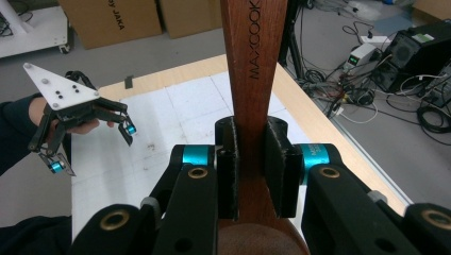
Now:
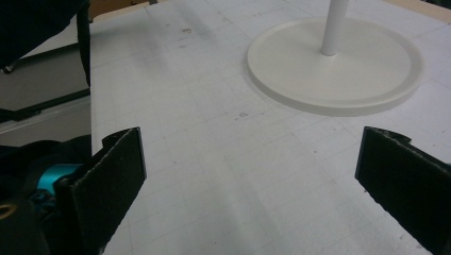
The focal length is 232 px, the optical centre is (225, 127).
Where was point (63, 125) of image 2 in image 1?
hidden
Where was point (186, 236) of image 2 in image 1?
out of view
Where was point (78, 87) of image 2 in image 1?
hidden
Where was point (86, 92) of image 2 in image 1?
hidden
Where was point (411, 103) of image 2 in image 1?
out of view
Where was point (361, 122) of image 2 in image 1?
out of view
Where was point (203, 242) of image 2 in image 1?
out of view
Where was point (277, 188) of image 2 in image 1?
out of view
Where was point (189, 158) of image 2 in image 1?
out of view
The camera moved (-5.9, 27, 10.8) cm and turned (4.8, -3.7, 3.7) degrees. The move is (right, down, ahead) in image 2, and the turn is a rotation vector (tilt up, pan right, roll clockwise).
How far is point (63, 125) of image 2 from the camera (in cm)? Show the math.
In image 1: hidden, so can't triangulate
Depth by eye ≈ 130.6 cm
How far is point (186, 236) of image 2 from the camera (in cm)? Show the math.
In image 1: out of view, so can't triangulate
Depth by eye ≈ 17.4 cm
